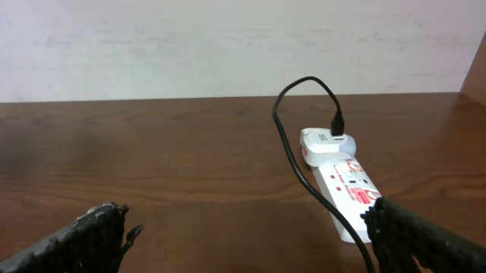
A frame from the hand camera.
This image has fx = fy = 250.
What is the distance that the fingertips are from the white adapter? About 24.6 cm from the white adapter.
